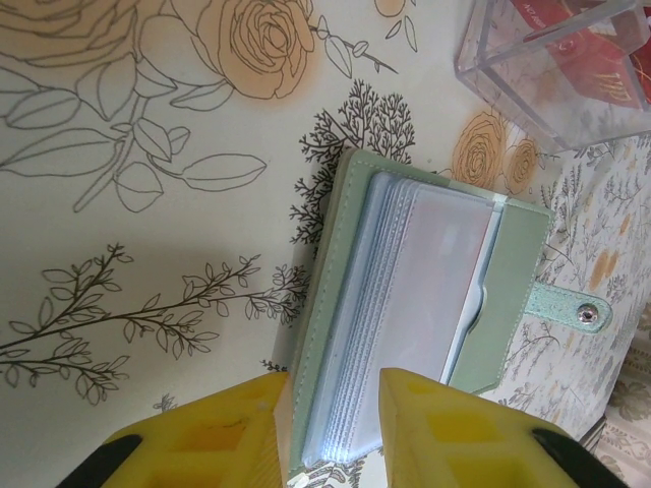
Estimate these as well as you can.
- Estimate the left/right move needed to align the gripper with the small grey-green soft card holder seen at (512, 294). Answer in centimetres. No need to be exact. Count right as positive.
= 9
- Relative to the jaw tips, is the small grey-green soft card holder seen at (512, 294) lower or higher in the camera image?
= higher
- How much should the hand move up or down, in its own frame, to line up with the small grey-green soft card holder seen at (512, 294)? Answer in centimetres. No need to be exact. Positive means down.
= 4
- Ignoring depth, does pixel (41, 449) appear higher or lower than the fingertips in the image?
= lower
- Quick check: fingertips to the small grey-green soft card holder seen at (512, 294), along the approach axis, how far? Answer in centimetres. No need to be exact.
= 10
